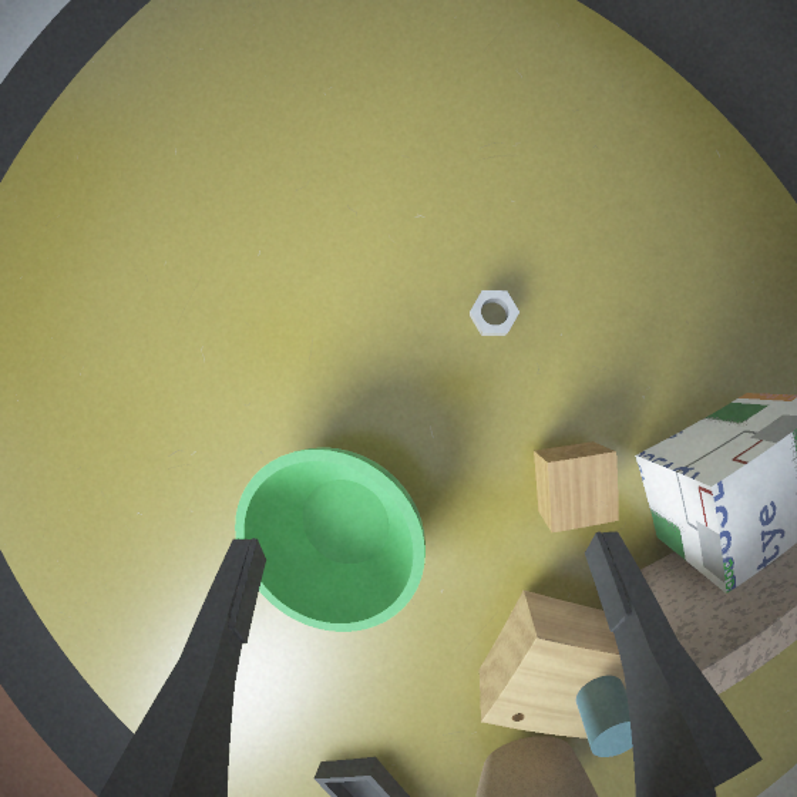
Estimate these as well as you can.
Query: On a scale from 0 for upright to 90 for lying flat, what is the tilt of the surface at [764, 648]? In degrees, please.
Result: 78
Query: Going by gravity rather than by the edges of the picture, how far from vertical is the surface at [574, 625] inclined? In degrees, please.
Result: 0
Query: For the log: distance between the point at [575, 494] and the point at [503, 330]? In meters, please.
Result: 0.077
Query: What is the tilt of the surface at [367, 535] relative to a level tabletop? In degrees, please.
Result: 0
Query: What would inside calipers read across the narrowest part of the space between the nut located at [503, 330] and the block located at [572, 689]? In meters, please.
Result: 0.128
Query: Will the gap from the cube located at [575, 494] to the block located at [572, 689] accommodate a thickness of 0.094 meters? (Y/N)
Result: N
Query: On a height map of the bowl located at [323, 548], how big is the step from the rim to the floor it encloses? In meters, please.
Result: 0.034
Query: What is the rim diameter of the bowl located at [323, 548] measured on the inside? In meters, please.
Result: 0.076
